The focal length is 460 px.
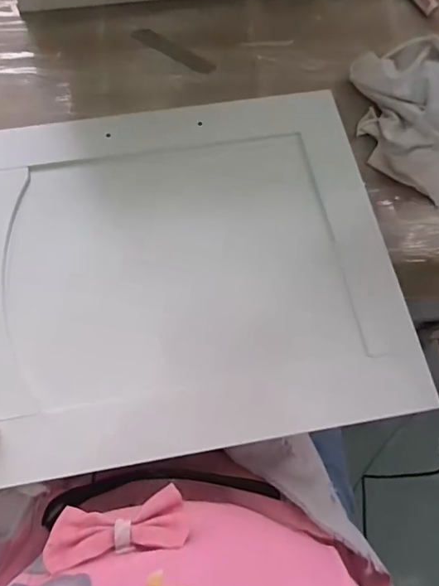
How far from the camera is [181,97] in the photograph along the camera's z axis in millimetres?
477

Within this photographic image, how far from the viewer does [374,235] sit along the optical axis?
17.34 inches

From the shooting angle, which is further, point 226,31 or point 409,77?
point 226,31

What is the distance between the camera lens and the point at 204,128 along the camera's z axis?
0.474 m

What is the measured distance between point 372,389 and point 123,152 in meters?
0.329

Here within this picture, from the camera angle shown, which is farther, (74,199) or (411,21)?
(411,21)

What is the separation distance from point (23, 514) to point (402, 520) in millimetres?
614

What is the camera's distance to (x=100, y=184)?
18.44 inches

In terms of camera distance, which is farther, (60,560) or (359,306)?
(359,306)

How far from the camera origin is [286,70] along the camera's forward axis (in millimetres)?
508

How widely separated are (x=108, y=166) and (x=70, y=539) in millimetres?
335

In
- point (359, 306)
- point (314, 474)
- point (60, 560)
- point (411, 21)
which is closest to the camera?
point (60, 560)

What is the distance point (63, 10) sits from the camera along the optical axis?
51.1 centimetres

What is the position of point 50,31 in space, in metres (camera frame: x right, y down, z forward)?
(-0.194, -0.303, 0.502)

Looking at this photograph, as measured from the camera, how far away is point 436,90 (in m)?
0.463

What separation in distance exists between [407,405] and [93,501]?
0.281m

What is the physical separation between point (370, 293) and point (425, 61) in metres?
0.259

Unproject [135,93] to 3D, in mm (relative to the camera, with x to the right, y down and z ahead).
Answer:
(-88, -210, 465)

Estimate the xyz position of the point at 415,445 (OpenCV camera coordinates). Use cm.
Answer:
(31.9, 24.5, 79.2)

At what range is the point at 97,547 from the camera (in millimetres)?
300

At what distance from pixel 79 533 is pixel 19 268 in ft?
0.762

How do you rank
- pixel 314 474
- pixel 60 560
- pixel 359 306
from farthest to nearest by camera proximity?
pixel 314 474
pixel 359 306
pixel 60 560

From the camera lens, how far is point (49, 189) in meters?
0.447
